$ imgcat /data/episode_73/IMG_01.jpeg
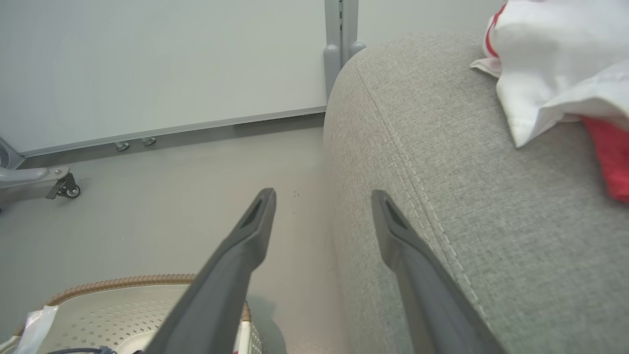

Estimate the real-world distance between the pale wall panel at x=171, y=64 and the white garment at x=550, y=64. around 67.1 cm
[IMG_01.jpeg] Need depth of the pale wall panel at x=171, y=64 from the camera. around 56.3 cm
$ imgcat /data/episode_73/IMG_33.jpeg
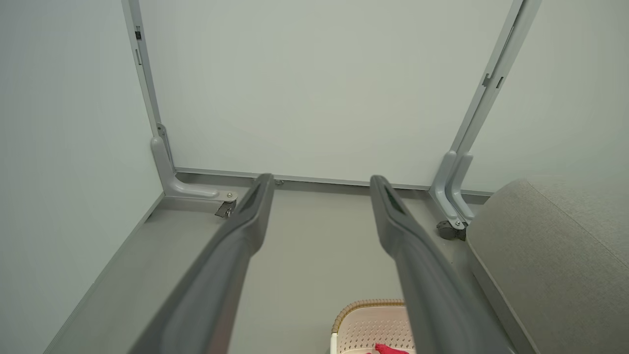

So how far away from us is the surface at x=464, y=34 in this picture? around 63.9 cm
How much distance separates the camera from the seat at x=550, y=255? around 42.5 cm
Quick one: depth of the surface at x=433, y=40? around 64.4 cm
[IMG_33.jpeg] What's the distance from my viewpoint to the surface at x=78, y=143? around 39.8 cm
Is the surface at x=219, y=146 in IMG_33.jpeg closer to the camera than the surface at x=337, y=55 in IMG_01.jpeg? no
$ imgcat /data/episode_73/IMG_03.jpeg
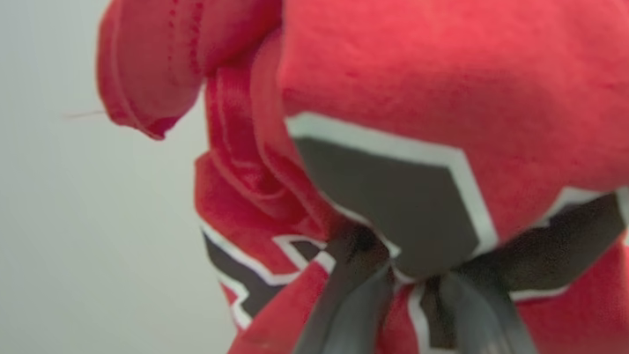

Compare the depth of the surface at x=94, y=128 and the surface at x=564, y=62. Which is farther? the surface at x=94, y=128
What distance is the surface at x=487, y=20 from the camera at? around 6.1 cm
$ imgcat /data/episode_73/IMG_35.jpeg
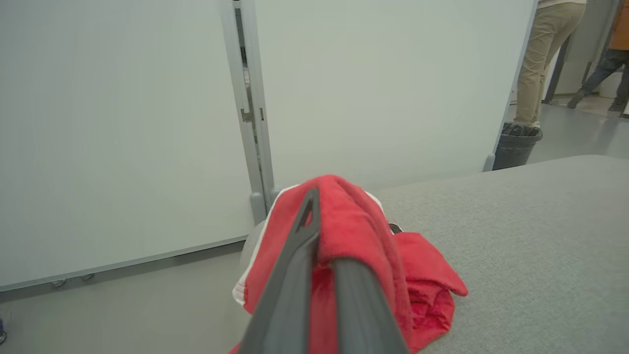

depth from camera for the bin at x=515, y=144 around 104.7 cm
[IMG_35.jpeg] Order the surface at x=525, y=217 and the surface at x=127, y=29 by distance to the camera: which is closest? the surface at x=525, y=217
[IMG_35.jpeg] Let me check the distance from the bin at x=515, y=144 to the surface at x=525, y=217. around 88.3 cm
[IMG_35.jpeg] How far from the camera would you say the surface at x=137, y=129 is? around 61.7 cm
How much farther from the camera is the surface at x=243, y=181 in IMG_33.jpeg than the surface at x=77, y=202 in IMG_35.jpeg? 26.9 cm
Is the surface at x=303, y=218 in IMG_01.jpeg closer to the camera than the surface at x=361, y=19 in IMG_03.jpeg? no
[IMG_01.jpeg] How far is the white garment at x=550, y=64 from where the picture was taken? around 12.1 cm
